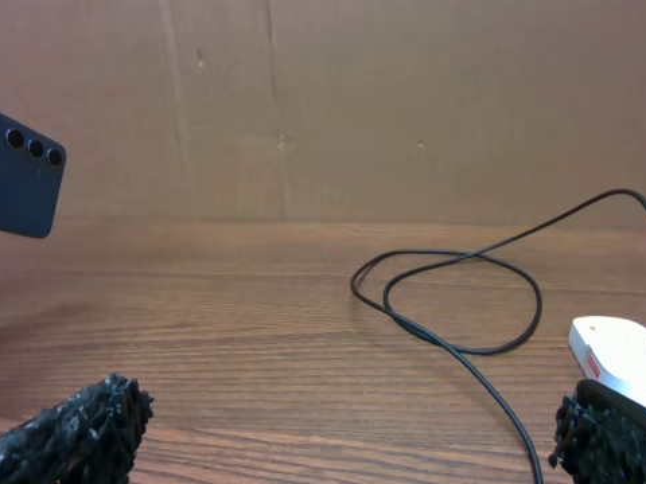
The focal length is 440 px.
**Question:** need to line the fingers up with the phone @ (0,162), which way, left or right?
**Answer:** left

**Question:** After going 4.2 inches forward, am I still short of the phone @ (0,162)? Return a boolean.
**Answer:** true

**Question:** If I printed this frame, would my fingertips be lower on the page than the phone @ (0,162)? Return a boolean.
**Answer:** true

